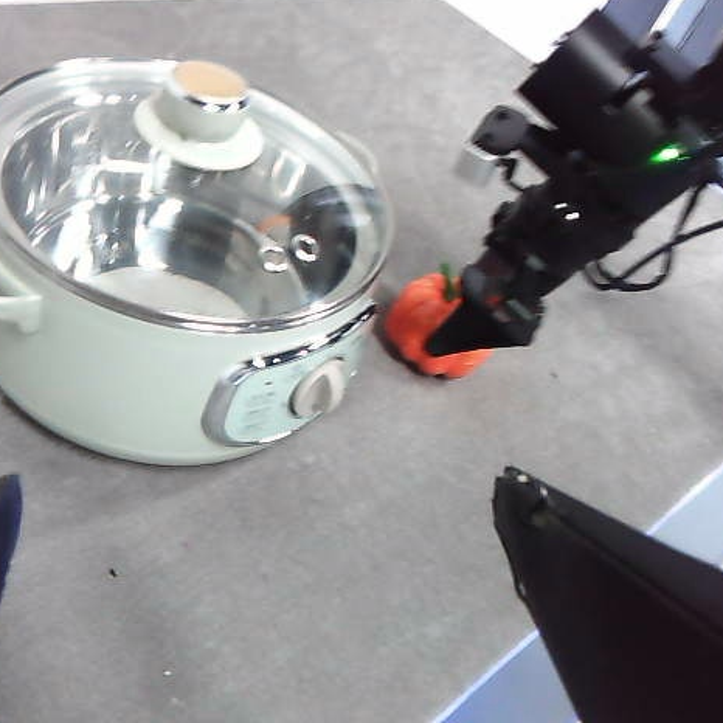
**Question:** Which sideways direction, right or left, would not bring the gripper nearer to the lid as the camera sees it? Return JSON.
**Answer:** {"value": "right"}

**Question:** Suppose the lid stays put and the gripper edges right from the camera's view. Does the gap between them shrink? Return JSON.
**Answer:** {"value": "no"}

